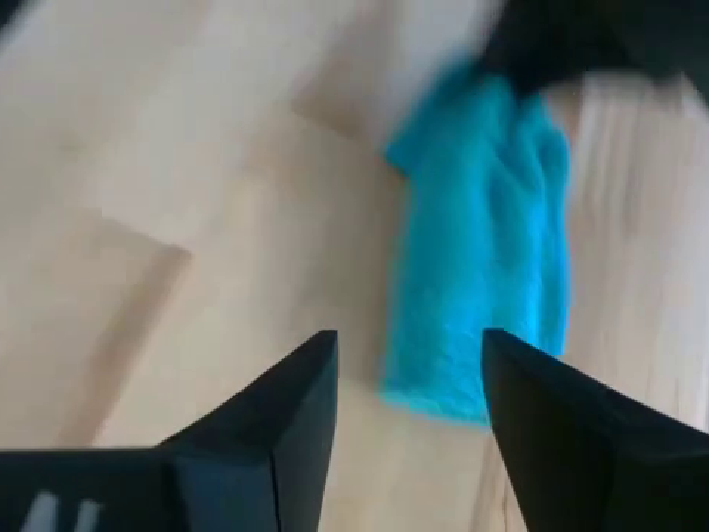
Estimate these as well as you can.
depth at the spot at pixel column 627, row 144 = 22.4 cm
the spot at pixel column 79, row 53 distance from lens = 18.0 cm
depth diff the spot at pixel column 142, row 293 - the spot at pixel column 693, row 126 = -7.5 cm
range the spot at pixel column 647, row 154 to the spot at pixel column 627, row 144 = 1.2 cm
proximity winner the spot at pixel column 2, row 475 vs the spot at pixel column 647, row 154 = The spot at pixel column 2, row 475
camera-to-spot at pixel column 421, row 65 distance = 21.2 cm
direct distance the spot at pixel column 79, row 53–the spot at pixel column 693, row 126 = 27.9 cm
